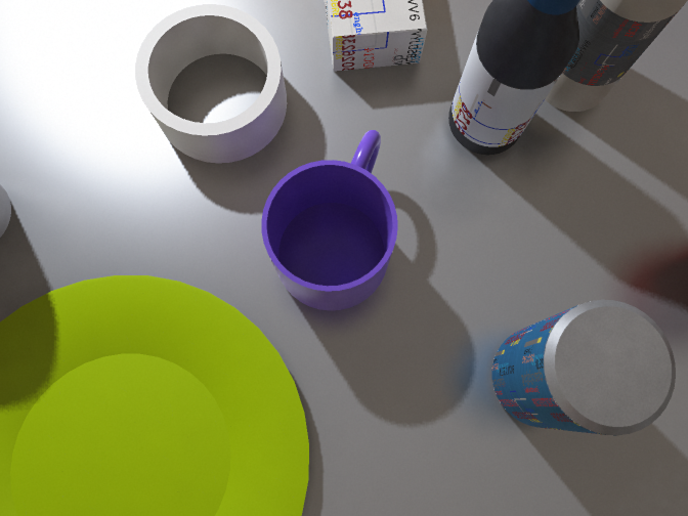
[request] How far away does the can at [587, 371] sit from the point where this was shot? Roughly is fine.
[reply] 31 cm
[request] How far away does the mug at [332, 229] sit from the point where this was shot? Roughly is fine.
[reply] 45 cm
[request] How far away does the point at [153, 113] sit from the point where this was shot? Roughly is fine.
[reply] 42 cm
